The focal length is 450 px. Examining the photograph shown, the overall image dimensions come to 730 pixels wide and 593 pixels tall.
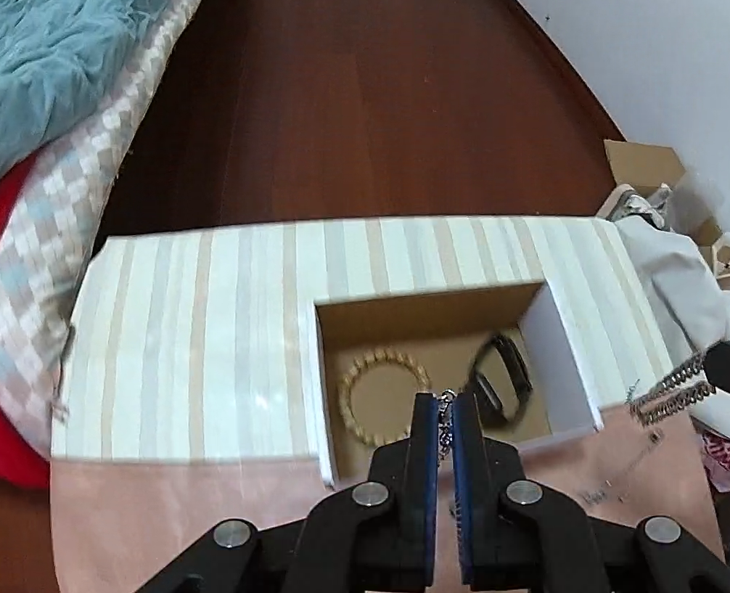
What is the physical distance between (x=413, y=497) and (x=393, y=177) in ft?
3.465

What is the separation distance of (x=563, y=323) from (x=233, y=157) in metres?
1.022

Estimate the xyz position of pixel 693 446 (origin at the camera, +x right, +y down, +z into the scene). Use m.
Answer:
(0.296, 0.143, 0.312)

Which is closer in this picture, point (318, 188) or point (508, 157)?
point (318, 188)

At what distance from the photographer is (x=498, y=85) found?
4.372 ft

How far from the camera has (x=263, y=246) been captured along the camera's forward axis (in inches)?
16.23

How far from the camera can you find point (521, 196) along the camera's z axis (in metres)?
1.070

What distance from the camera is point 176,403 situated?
33.5 centimetres

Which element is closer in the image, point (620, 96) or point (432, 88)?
point (620, 96)

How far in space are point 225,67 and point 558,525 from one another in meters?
1.606

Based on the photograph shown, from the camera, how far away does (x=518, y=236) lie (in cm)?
42.5

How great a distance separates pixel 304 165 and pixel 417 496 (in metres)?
1.093

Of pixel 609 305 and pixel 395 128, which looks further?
pixel 395 128

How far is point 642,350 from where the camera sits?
0.363 metres

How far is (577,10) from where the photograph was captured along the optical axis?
3.861ft

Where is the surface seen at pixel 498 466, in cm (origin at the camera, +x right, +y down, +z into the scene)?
(2.7, 3.6, 8.7)

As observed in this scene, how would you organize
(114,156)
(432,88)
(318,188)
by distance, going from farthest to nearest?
(432,88) → (318,188) → (114,156)

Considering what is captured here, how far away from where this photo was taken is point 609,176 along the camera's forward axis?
1139 millimetres

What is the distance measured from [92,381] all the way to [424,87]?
50.28 inches

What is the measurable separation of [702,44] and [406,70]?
0.927 m

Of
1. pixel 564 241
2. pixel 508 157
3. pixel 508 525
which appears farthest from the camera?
pixel 508 157

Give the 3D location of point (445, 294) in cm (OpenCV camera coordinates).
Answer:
(5.8, -0.2, 31.5)

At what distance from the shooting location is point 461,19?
62.78 inches
